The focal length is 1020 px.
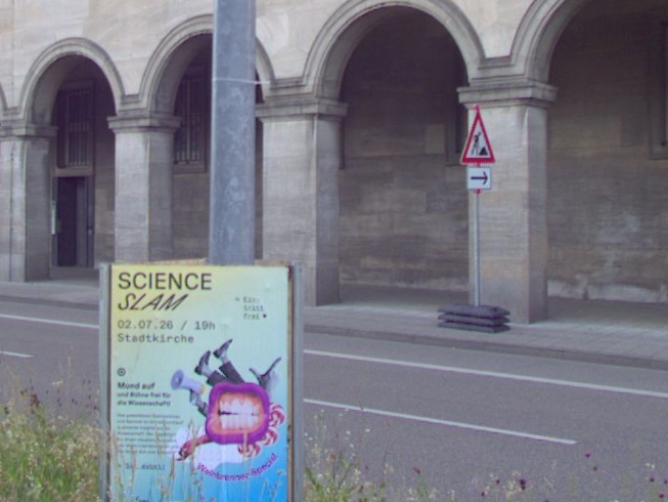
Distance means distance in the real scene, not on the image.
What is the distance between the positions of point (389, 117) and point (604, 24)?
428 cm

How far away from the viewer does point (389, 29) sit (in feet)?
65.6

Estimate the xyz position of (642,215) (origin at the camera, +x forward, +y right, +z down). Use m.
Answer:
(17.62, 4.94, -0.59)

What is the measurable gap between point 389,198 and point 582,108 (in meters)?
3.99

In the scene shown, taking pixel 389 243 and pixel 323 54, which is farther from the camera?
pixel 389 243

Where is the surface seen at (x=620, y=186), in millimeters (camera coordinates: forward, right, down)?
(17775, 4646, -1052)

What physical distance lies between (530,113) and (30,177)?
11028mm

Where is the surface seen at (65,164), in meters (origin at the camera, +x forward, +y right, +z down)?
(25.44, -6.86, -2.14)

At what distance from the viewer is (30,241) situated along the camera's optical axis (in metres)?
21.1

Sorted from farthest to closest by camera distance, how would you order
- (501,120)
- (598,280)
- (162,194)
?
(162,194)
(598,280)
(501,120)

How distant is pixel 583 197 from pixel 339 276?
171 inches

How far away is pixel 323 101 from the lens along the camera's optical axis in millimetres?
16780

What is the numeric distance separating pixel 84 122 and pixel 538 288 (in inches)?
552

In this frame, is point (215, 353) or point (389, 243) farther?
point (389, 243)

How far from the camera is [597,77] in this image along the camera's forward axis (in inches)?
704

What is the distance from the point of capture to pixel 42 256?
840 inches

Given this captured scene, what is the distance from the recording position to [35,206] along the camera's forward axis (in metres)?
21.2

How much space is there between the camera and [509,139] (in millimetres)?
15051

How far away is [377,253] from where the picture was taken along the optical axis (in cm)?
2034

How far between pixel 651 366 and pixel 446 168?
7.75 metres

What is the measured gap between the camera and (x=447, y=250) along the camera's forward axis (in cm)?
1943

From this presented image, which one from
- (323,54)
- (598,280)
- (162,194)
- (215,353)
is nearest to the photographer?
(215,353)

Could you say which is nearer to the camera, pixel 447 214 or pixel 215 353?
pixel 215 353
